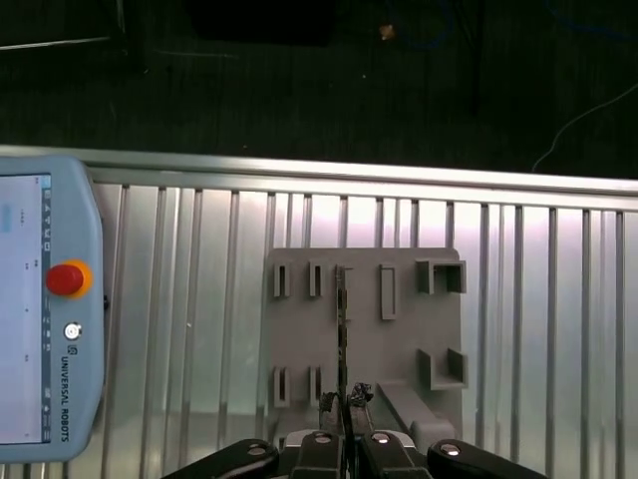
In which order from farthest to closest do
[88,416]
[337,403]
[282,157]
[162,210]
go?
[282,157] > [162,210] > [88,416] > [337,403]

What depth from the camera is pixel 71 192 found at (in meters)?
0.382

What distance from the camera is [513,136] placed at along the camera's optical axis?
4.223ft

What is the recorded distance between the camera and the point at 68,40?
1134 mm

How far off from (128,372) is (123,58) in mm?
1188

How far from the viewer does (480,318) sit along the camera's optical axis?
434mm

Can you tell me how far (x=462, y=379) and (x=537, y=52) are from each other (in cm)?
135.4

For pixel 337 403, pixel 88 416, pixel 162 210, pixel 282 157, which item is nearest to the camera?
pixel 337 403

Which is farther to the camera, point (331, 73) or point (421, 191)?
point (331, 73)

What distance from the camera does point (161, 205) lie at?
430mm

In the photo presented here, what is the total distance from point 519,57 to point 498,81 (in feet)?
0.381

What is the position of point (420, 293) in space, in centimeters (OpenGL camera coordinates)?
(11.0, -5.3, -42.5)

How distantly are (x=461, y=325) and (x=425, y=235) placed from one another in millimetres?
107

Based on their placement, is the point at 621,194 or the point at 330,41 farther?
the point at 330,41

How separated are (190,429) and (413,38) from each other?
1319 mm

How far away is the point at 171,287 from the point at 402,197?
0.269 m

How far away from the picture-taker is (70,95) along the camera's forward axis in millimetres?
1240

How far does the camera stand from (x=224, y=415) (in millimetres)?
417

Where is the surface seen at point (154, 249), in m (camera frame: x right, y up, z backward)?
(-0.176, -0.005, -0.424)

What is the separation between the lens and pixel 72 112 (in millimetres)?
1237

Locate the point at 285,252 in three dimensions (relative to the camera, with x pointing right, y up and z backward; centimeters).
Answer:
(-3.4, -0.8, -42.3)

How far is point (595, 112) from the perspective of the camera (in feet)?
4.317

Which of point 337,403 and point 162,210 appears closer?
point 337,403
